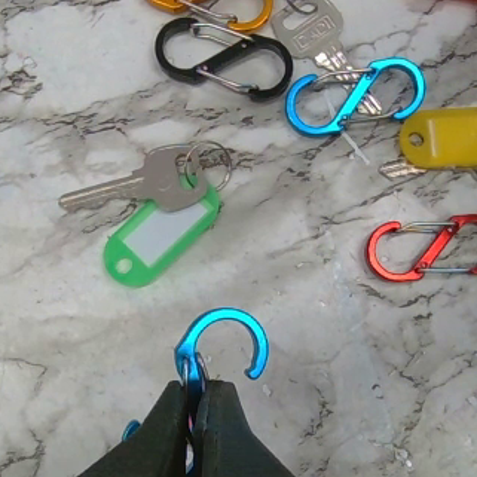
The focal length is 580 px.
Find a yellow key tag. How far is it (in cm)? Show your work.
Location: (453, 137)
Edges: (464, 109), (468, 168)
Span in pixels = sqrt((468 - 464)^2 + (168 - 109)^2) = 59 px
Actual span: about 2.1 cm
Distance from the camera = focal length * actual span / span in pixels = 580 * 2.1 / 59 = 20.6 cm
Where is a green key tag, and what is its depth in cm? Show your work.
Location: (150, 241)
Edges: (139, 209), (182, 251)
Span in pixels = sqrt((182 - 139)^2 + (251 - 209)^2) = 60 px
Actual span: about 2.2 cm
Distance from the camera = focal length * actual span / span in pixels = 580 * 2.2 / 60 = 21.3 cm
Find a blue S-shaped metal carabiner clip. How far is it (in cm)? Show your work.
Location: (394, 63)
Edges: (288, 111), (426, 82)
Span in pixels = sqrt((426 - 288)^2 + (111 - 82)^2) = 141 px
Actual span: about 5.1 cm
Distance from the camera = focal length * actual span / span in pixels = 580 * 5.1 / 141 = 21.0 cm
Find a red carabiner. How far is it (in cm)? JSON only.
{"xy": [448, 229], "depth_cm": 21.1}
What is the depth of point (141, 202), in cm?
21.1
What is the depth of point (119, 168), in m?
0.212
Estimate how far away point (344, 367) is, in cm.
21.1
